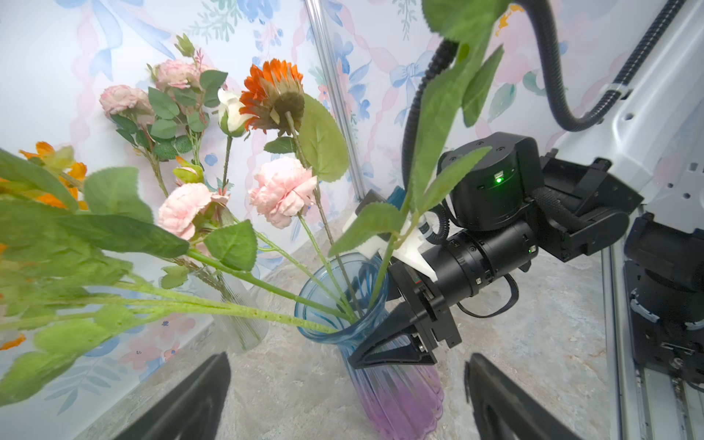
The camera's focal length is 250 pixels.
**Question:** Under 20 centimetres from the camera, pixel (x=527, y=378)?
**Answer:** No.

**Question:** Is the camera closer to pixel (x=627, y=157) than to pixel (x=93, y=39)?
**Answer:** Yes.

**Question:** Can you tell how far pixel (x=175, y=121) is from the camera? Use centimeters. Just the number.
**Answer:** 44.3

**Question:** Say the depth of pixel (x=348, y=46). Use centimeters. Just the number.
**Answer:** 78.1

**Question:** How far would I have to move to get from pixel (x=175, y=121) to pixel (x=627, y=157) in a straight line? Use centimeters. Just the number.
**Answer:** 60.2

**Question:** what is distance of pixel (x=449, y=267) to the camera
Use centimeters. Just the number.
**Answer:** 23.4

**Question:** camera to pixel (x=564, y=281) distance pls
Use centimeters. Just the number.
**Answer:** 44.3

